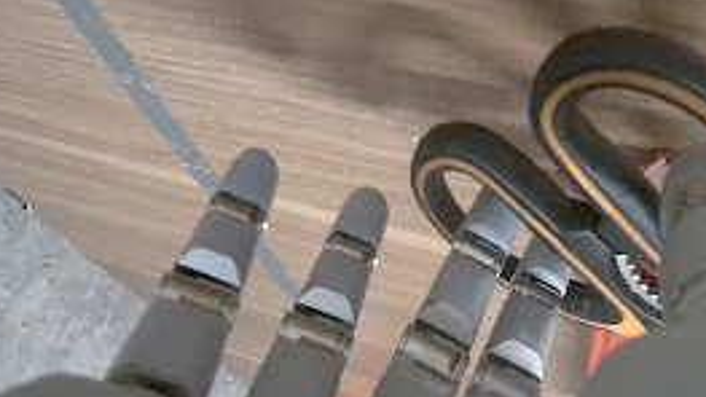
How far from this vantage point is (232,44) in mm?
227

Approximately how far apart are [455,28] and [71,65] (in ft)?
0.60

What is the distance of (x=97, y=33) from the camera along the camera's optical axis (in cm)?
25.8

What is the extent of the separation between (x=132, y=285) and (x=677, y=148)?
1.634 ft

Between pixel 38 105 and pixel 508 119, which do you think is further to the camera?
pixel 38 105

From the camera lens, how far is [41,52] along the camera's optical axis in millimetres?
288

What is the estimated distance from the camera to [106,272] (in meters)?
0.56

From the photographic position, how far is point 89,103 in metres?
0.31

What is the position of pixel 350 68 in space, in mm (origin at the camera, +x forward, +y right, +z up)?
(210, 1, 38)

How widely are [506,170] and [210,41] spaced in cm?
13.1

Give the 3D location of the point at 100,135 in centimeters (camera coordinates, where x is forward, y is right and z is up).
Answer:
(33.3, -12.3, 2.5)

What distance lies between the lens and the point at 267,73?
9.12 inches

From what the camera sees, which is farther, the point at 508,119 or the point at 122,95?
the point at 122,95

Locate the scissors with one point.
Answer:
(605, 162)

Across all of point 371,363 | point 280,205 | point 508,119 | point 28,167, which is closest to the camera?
point 508,119

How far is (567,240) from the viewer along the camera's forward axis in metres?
0.13

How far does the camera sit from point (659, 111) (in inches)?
6.49

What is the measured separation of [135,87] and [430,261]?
0.480ft
